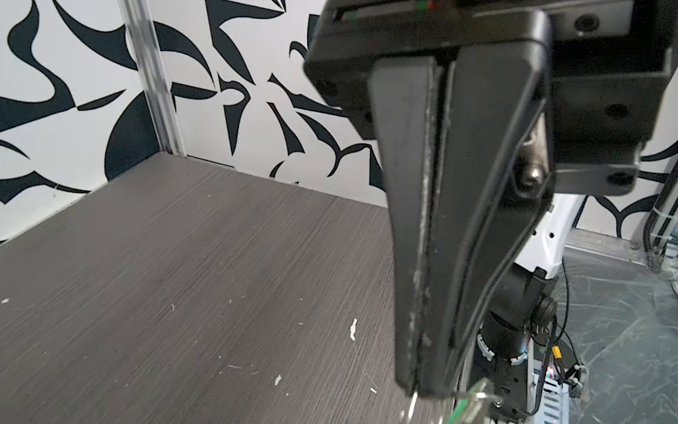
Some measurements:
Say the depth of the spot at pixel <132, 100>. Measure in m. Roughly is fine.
Roughly 0.89 metres from the viewpoint.
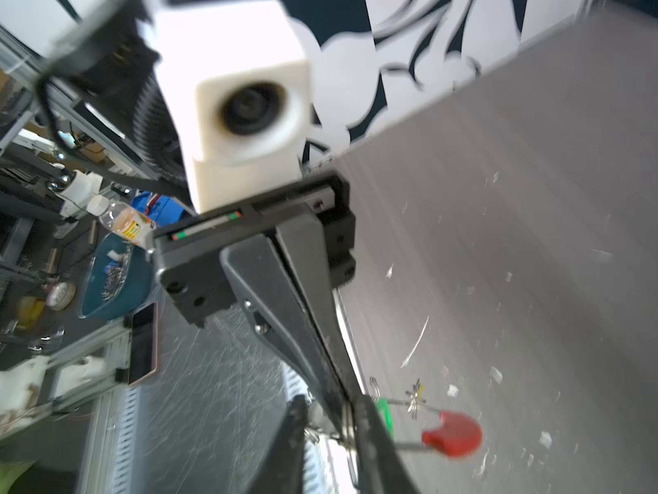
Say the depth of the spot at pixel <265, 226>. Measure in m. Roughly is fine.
Roughly 0.12 metres from the viewpoint.
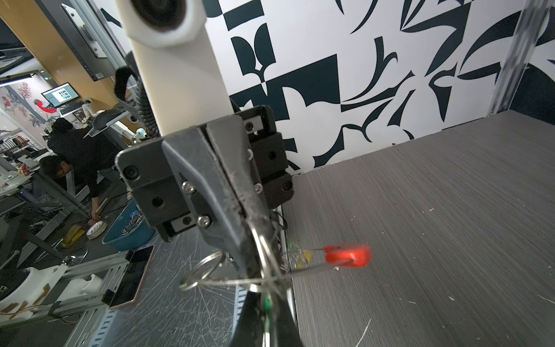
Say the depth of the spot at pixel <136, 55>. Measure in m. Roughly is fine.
Roughly 0.10 metres from the viewpoint.
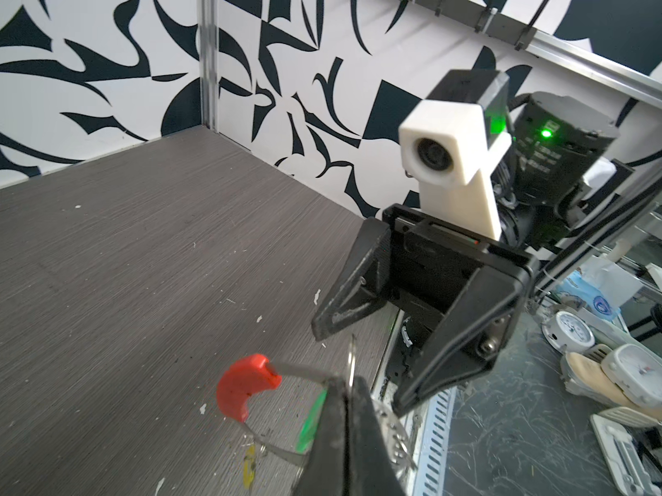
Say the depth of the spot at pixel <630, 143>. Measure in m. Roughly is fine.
Roughly 0.47 metres from the viewpoint.
